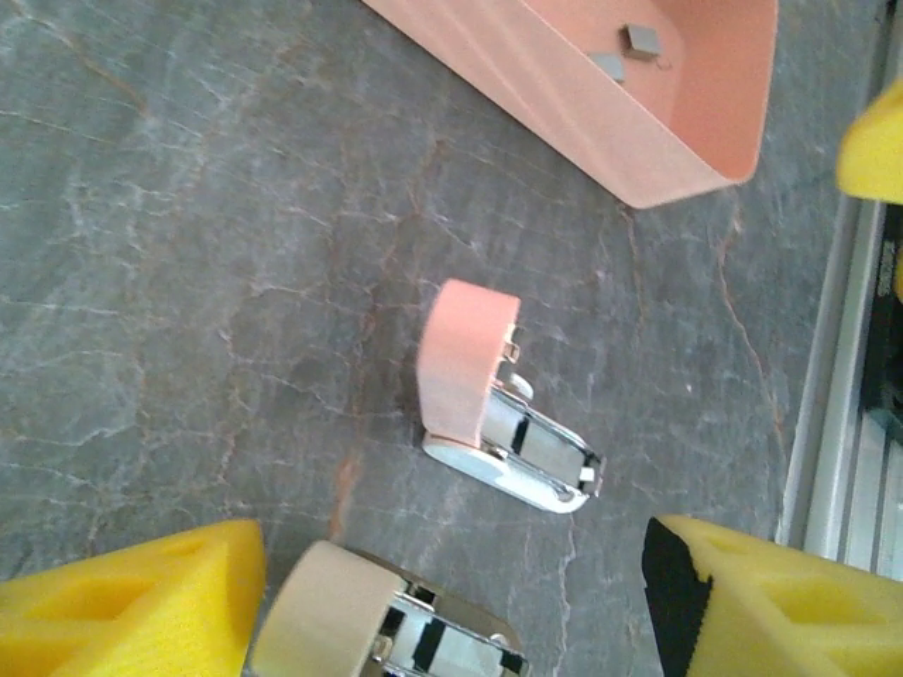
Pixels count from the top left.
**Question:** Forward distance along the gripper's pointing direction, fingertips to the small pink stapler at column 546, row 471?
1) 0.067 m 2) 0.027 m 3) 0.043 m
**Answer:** 1)

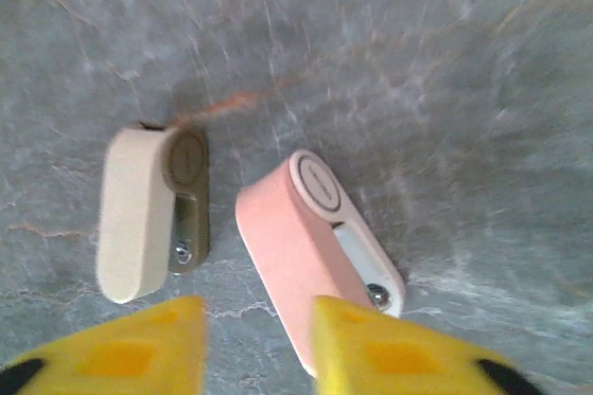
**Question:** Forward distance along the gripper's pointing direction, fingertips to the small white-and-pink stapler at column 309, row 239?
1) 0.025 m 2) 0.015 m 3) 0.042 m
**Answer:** 1)

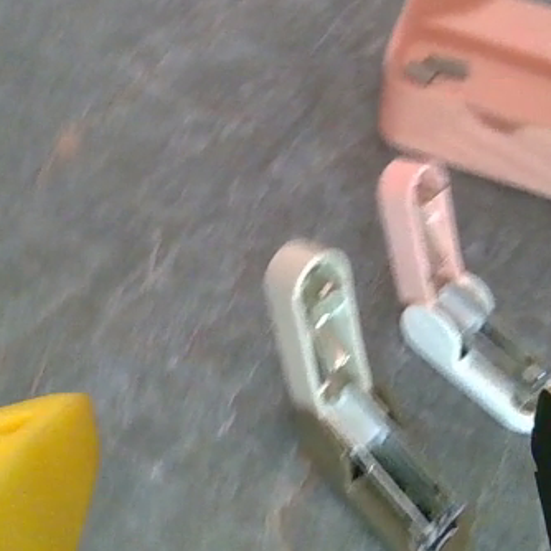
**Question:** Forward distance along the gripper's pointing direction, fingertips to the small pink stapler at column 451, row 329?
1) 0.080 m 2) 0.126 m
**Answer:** 2)

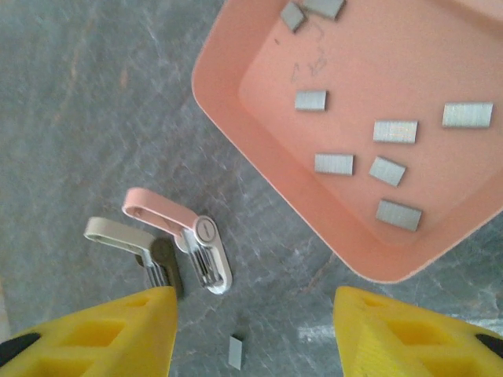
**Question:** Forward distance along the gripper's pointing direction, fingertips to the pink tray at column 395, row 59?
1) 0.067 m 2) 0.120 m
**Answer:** 2)

